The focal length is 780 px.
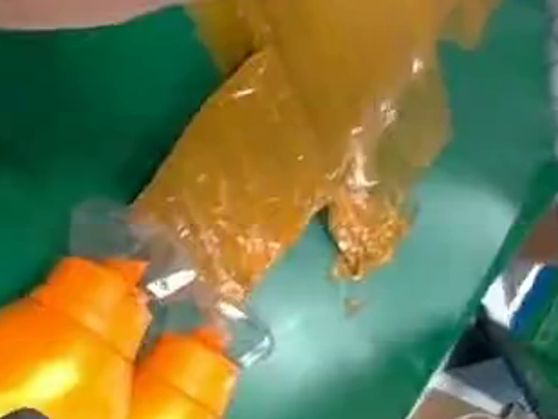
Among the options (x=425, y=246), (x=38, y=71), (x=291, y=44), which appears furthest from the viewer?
(x=425, y=246)

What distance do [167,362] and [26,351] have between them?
9.8 centimetres

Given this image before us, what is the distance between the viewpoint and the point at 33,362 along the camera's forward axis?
30.7 centimetres

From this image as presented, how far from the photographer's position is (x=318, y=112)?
1.610 feet

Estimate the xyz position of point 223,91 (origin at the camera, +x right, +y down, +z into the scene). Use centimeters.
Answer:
(-3.1, -6.1, 41.5)

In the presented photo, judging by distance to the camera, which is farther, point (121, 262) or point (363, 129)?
point (363, 129)

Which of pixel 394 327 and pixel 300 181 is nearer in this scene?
pixel 300 181

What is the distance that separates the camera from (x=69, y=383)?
0.31 m

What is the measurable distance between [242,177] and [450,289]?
15.06 inches

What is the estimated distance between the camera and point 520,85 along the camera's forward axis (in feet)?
2.47

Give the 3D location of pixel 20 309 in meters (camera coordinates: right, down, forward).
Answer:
(-0.110, 0.042, 0.320)

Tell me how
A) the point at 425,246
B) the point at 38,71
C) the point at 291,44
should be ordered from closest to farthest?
the point at 38,71, the point at 291,44, the point at 425,246

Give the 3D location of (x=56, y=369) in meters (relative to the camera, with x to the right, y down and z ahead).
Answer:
(-0.092, 0.066, 0.311)

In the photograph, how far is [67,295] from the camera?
0.32 m

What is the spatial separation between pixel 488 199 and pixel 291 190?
34.2 centimetres

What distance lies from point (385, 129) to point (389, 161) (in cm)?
2.8

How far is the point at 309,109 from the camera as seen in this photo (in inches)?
18.88

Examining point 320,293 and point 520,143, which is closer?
point 320,293

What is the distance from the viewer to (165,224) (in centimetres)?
40.3

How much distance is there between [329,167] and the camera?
51.3 centimetres

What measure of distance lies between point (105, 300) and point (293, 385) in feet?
0.95

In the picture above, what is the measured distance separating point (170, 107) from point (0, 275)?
0.12 m

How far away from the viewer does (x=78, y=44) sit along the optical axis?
1.119ft
